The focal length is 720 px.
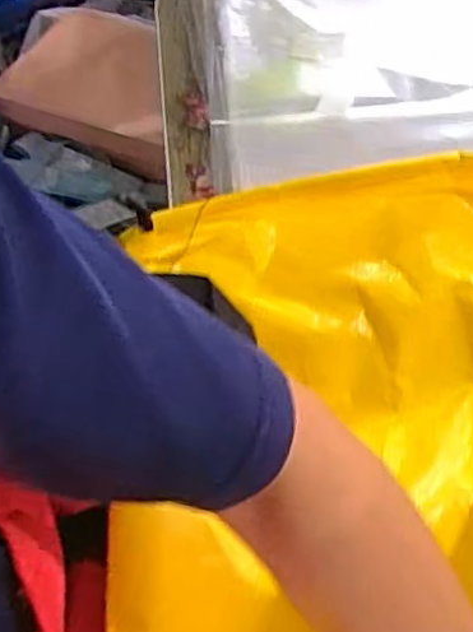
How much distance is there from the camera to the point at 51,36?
4.579ft

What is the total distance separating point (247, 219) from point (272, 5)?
37.2 centimetres

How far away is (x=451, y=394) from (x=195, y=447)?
27.3cm

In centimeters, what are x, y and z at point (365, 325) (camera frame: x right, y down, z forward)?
(9.7, 0.7, 53.7)

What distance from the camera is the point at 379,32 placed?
2.436 feet

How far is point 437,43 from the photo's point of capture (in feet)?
2.35

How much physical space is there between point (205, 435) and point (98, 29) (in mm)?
1258

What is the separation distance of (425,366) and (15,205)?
1.150 ft

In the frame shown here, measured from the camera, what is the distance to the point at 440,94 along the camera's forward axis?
0.67 metres

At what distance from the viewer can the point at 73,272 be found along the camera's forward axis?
26.5 cm

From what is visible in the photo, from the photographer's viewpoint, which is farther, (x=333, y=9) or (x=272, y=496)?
(x=333, y=9)

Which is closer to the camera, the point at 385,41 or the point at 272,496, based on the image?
the point at 272,496

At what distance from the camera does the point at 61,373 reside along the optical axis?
26.6 centimetres

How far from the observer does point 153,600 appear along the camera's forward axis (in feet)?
1.43

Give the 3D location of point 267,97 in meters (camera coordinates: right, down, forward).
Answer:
(0.030, -0.221, 0.705)

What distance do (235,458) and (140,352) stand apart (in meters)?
0.06

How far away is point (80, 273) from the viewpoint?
0.876 ft

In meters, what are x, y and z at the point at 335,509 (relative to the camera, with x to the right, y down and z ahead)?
(0.044, 0.081, 0.326)

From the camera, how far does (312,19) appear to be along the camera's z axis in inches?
30.71

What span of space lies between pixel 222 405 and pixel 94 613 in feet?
0.81
